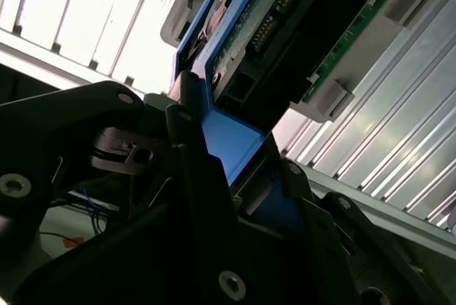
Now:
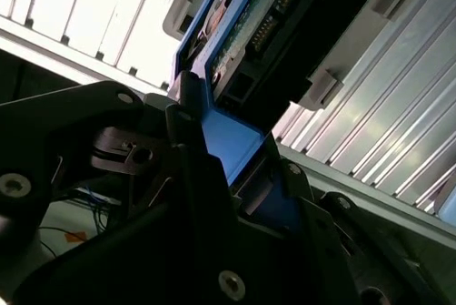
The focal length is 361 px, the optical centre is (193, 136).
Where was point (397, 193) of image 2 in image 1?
[408, 207]
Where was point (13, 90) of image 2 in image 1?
[8, 94]
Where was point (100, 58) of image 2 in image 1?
[94, 67]
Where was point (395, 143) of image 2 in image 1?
[408, 155]
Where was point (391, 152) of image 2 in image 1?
[404, 164]
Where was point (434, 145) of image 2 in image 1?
[450, 156]
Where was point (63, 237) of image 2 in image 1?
[61, 242]
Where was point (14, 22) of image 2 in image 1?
[1, 29]
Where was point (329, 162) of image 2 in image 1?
[337, 176]
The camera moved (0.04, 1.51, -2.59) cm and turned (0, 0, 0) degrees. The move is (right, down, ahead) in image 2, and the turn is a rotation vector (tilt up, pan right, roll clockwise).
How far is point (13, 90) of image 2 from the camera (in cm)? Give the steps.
In image 1: (8, 94)
Lens distortion: small
Corrected for the turn = (8, 94) rotated by (0, 0, 0) degrees = (8, 94)
Disparity in x = 8 - 13 = -5 px, too small to triangulate
Estimated depth: about 132.3 cm
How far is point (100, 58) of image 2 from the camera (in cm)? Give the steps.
In image 1: (94, 67)
Lens distortion: small
Corrected for the turn = (94, 67) rotated by (0, 0, 0) degrees = (94, 67)
Disparity in y = 67 - 58 = 9 px, too small to triangulate
Estimated depth: about 40.3 cm
